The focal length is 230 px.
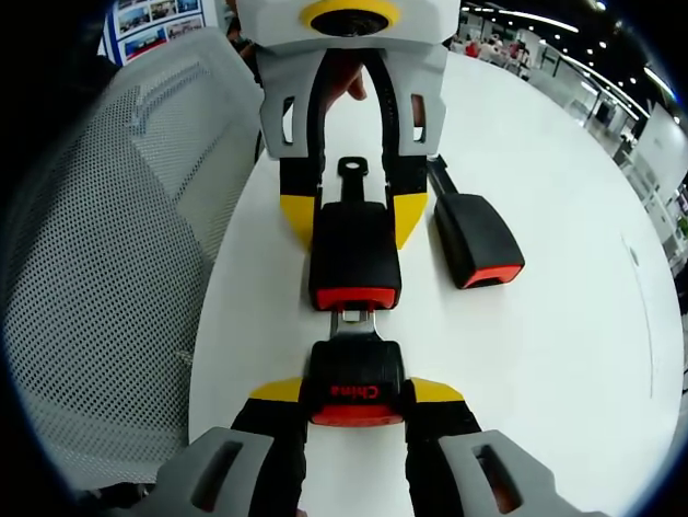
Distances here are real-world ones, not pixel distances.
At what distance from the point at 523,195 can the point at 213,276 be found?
31.9 cm

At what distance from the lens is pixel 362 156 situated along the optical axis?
0.226 meters

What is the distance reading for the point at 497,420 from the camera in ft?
0.327

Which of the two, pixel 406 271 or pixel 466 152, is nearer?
pixel 406 271

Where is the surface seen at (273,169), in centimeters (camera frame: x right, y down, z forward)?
(-7.2, -9.3, 22.1)

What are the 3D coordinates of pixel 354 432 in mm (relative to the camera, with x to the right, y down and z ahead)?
(6, 100, 107)

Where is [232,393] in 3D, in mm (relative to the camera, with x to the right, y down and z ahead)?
(-72, 85, 118)

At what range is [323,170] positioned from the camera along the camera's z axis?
13.6 cm

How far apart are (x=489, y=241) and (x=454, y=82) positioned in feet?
1.822

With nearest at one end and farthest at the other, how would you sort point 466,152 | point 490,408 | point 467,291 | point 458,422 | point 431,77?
point 458,422 < point 431,77 < point 490,408 < point 467,291 < point 466,152

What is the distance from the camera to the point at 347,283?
0.400 feet

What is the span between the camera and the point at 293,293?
0.500 feet

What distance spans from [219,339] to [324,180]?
0.161 metres

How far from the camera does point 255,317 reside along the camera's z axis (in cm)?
14.4

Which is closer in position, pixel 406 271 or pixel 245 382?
pixel 245 382

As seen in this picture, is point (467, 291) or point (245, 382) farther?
point (467, 291)

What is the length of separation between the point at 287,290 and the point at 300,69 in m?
0.134

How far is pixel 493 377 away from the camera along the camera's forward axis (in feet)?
0.379

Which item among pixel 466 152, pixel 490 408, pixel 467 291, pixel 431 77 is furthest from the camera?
pixel 466 152

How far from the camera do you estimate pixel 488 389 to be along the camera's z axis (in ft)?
0.367

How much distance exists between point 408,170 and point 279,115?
0.076m

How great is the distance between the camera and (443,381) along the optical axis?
0.389ft

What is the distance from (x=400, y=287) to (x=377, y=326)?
3.2 centimetres
